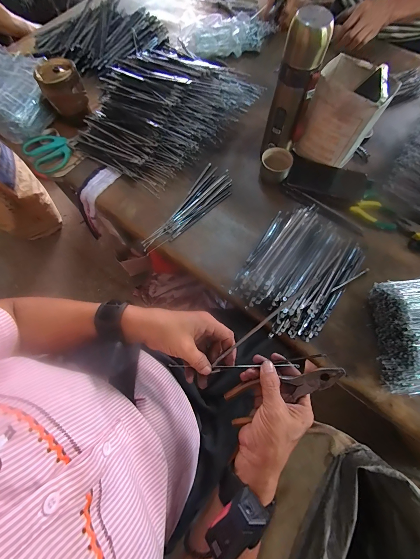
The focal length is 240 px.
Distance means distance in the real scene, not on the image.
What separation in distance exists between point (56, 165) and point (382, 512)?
108.7cm

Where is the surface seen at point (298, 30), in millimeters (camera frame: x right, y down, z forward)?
(129, -364, 358)

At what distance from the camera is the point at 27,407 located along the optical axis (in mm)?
199

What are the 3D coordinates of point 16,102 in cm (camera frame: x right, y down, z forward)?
(-43.2, -39.5, 54.5)

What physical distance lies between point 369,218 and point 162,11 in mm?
884

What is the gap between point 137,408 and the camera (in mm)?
306

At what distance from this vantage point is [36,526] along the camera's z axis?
0.508 feet

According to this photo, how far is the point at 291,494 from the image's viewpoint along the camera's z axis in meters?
0.494

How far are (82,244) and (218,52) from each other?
967 millimetres

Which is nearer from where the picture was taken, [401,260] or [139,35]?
[401,260]

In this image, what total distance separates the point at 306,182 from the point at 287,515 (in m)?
0.700

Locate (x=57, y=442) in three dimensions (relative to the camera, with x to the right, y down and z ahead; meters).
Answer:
(-0.124, 0.133, 0.199)

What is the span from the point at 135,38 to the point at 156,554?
3.285ft

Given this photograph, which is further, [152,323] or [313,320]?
[313,320]

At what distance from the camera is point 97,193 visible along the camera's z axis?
53.9 centimetres

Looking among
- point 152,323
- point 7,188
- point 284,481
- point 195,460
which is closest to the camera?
point 152,323

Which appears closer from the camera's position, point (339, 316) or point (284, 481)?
point (339, 316)

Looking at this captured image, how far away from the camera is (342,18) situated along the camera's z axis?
660 millimetres

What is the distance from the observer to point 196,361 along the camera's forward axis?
1.017ft

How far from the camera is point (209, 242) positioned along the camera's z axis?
0.500 m

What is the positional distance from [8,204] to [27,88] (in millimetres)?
592

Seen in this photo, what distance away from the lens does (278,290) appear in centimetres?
41.6

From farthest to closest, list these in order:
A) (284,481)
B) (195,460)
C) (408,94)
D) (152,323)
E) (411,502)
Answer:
(408,94) → (284,481) → (411,502) → (195,460) → (152,323)
